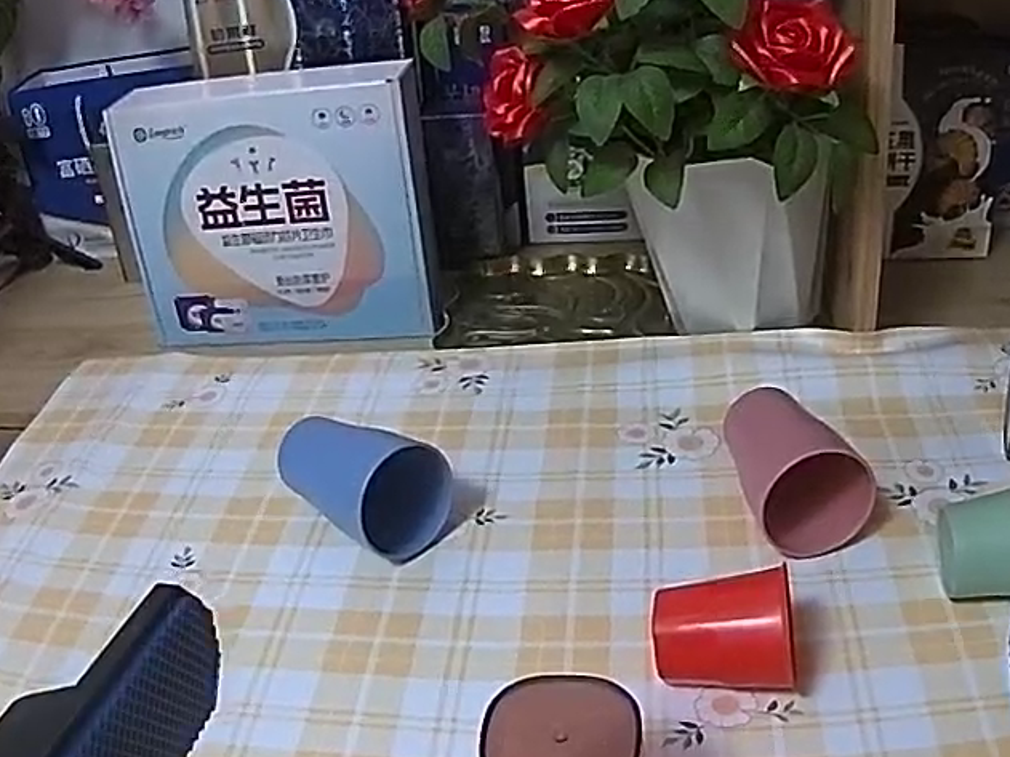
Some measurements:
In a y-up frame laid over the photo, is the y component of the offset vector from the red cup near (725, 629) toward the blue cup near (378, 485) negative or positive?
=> Positive.
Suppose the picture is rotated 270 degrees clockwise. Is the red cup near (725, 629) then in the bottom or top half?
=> Top.
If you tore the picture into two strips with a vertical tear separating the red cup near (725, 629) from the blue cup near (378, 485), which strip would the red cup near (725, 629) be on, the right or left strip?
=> Right.
